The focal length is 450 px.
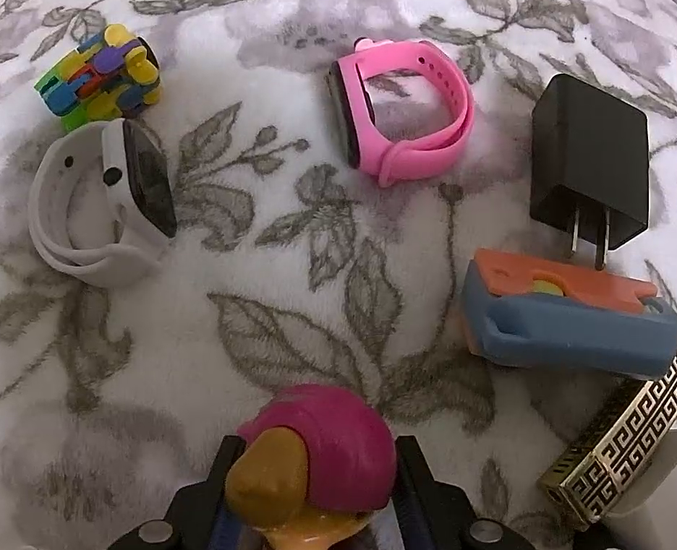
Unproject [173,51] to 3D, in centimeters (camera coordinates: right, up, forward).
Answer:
(-6.7, 9.7, 16.2)

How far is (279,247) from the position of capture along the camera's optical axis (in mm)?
140

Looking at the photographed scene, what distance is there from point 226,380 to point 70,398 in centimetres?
5.4

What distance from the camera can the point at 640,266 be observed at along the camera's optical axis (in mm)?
145

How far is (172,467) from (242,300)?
5.5 cm

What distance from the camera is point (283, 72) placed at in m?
0.166

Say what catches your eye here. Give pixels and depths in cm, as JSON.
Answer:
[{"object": "glossy plastic pup", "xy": [318, 512], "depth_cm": 8.6}]

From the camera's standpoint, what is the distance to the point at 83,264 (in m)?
0.117

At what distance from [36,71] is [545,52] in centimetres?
24.9

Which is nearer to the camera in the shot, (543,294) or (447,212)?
(543,294)

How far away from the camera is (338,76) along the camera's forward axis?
14.8 centimetres

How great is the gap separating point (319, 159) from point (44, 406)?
0.126 meters

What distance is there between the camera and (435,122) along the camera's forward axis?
16.0cm

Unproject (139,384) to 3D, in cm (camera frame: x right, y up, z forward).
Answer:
(-6.1, -3.2, 12.3)

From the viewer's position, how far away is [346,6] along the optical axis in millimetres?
171

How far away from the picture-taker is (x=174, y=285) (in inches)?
5.28

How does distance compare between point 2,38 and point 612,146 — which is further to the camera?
point 2,38

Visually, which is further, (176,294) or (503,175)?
(503,175)
